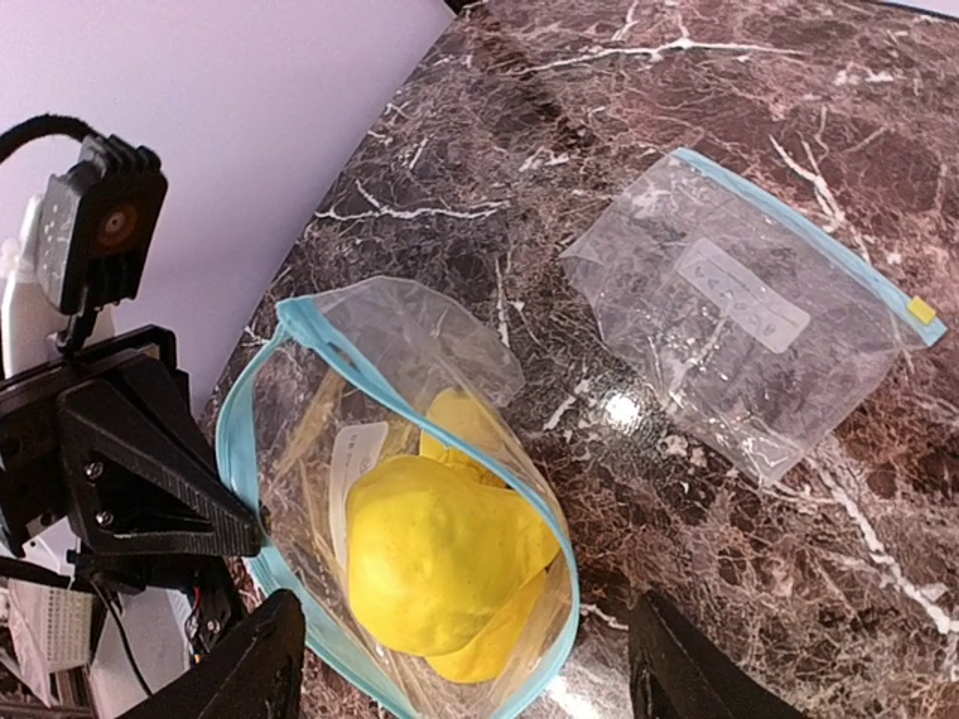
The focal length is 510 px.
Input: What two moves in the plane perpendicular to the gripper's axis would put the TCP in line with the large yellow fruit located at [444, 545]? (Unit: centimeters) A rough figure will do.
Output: 1 left / 3 down
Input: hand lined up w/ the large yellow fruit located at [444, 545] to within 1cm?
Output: No.
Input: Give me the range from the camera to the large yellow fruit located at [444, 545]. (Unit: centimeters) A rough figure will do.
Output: 15
